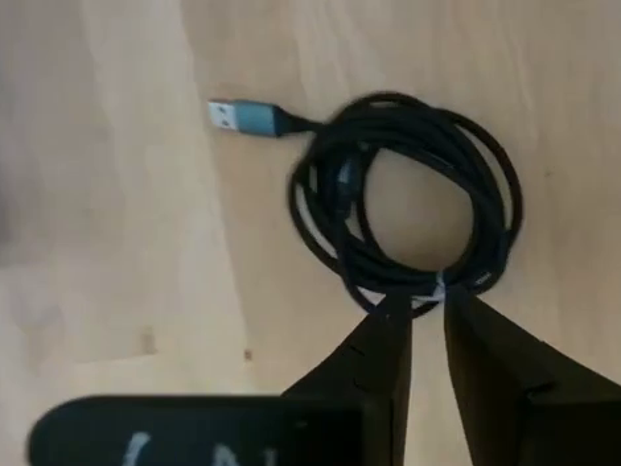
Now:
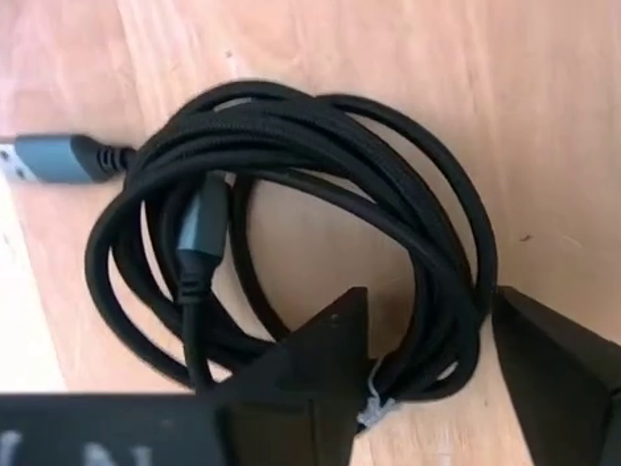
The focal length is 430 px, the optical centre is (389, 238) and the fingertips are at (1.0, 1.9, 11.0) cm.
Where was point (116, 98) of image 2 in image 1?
[287, 82]
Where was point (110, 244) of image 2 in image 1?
[300, 186]
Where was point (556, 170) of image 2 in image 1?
[565, 134]
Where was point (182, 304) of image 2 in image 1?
[335, 225]
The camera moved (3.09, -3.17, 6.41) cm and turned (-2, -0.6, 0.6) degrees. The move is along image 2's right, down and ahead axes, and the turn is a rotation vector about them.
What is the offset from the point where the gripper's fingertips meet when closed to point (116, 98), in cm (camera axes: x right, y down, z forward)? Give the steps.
Match in image 1: (287, 82)
Lens distortion: small
With the camera's turn undone = (287, 82) rotated by (2, 0.6, -0.6) degrees = (289, 66)
Parallax in x = 289 - 116 = 173 px
Pixels from centre = 289 - 389 = -100 px
Depth = (focal length * move right - pixels from centre * move ahead) / parallax = (430 * 3.09 - (-100) * 6.41) / 173 = (1328.7 - (-641)) / 173 = 1969.7 / 173 = 11.4 cm
Right of the camera = (x - centre x) * depth / focal length = (116 - 389) * 11.4 / 430 = -7.2 cm
Down from the camera = (y - centre y) * depth / focal length = (98 - 238) * 11.4 / 430 = -3.7 cm
From the fingertips = (right, down, depth) - fingertips = (-7.2, -3.7, 11.4) - (1.0, 1.9, 11.0) = (-8.2, -5.6, 0.4) cm
Between the fingers? no
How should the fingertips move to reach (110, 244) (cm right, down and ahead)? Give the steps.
Match in image 1: (300, 186)
Lens distortion: small
With the camera's turn undone = (300, 186) rotated by (2, 0.6, -0.6) degrees = (304, 172)
Parallax in x = 304 - 110 = 194 px
Pixels from centre = 304 - 389 = -85 px
Depth = (focal length * move right - pixels from centre * move ahead) / parallax = (430 * 3.09 - (-85) * 6.41) / 194 = (1328.7 - (-544.85)) / 194 = 1873.55 / 194 = 9.7 cm
Right of the camera = (x - centre x) * depth / focal length = (110 - 389) * 9.7 / 430 = -6.3 cm
Down from the camera = (y - centre y) * depth / focal length = (244 - 238) * 9.7 / 430 = 0.1 cm
From the fingertips = (right, down, depth) - fingertips = (-6.3, 0.1, 9.7) - (1.0, 1.9, 11.0) = (-7.3, -1.8, -1.3) cm
Between the fingers? no
